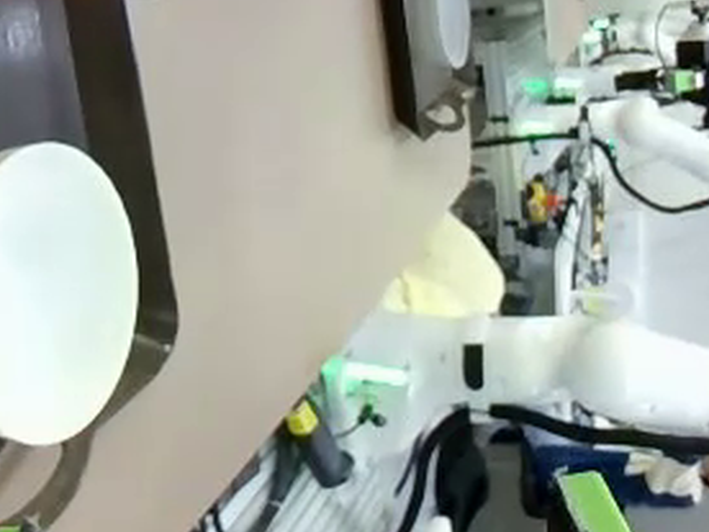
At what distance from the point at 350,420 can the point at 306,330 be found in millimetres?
456

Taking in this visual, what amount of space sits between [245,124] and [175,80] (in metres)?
0.088

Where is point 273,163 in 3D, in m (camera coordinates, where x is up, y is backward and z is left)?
(0.074, -0.667, 0.058)

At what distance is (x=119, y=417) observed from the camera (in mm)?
493

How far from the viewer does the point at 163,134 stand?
20.94 inches

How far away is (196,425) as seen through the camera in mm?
566

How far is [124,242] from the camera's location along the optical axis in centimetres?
39.6

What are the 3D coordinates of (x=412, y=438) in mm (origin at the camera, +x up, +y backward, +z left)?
(-224, -1199, -77)

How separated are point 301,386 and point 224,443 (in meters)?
0.124

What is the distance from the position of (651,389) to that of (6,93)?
2.748 feet

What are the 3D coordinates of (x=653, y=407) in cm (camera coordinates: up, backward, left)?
(-16.6, -103.6, -34.6)

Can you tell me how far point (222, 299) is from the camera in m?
0.595

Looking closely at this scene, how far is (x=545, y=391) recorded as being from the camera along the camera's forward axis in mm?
1102

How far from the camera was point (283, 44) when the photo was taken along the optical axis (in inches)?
27.01

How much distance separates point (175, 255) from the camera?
0.547 m

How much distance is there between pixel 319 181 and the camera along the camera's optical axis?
0.749 m
